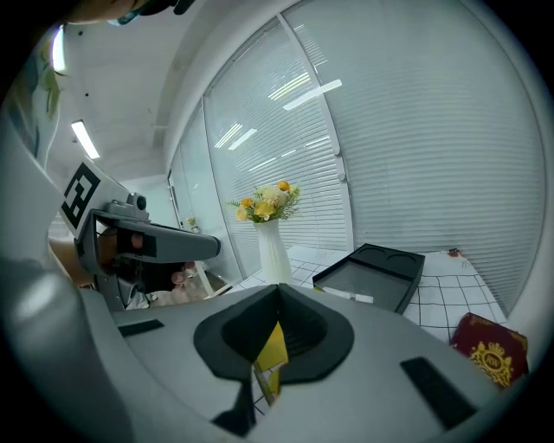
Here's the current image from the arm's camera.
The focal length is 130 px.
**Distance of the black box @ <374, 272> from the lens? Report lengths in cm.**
Somewhere near 27.9 cm.

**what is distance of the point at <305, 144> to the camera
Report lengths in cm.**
Somewhere near 56.9 cm.

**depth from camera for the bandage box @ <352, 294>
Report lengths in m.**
Around 0.240 m.

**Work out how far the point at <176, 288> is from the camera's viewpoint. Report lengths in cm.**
Looks like 13.2 cm.

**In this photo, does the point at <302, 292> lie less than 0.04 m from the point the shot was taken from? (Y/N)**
N

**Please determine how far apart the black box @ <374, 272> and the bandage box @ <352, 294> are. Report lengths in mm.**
My estimate is 97 mm.

